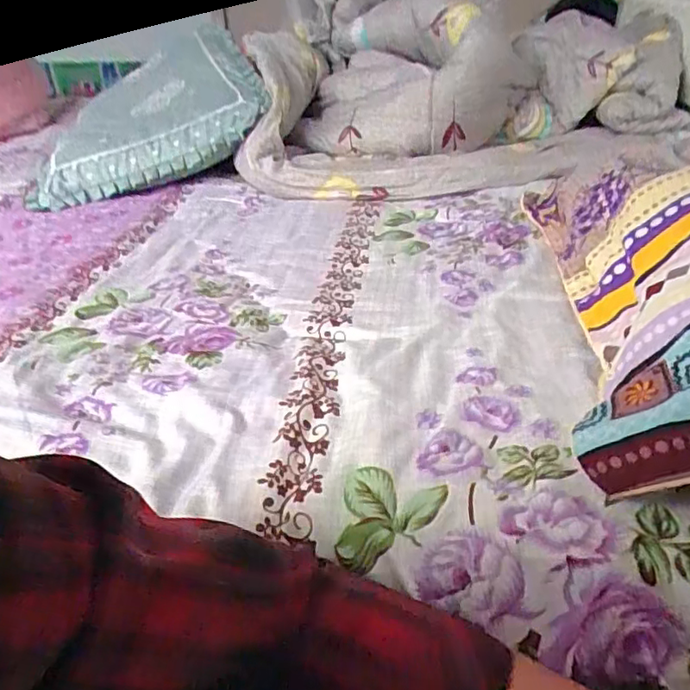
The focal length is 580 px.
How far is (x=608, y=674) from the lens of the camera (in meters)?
0.337

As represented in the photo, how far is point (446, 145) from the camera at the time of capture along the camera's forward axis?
1074mm

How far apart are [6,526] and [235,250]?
2.095 ft

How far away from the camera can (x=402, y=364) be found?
536mm

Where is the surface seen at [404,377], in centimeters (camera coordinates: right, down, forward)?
(5.3, 2.8, 51.3)

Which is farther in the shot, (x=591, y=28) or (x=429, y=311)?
(x=591, y=28)

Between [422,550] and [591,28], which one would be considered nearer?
[422,550]

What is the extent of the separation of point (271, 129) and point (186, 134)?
156 mm

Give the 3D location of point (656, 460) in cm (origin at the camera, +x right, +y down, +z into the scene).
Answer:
(18.1, 6.7, 34.0)

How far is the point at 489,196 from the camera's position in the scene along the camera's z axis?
962mm

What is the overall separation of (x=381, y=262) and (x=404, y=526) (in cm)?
45.0

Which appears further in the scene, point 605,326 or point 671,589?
point 605,326

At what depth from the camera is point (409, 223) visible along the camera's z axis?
35.09 inches

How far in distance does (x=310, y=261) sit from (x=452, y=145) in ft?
1.476

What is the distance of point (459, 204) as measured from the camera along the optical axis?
3.072 ft

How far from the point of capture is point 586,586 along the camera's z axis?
0.344 m

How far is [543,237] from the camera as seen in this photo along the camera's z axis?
0.789 metres

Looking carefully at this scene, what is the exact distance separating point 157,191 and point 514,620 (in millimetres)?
889

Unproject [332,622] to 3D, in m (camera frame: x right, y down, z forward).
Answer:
(-0.007, 0.144, 0.304)

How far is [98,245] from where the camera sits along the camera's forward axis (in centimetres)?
84.6

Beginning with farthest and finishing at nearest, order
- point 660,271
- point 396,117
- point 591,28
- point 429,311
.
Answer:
point 591,28
point 396,117
point 429,311
point 660,271

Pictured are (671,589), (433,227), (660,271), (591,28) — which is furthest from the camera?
(591,28)

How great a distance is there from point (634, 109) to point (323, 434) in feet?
2.906
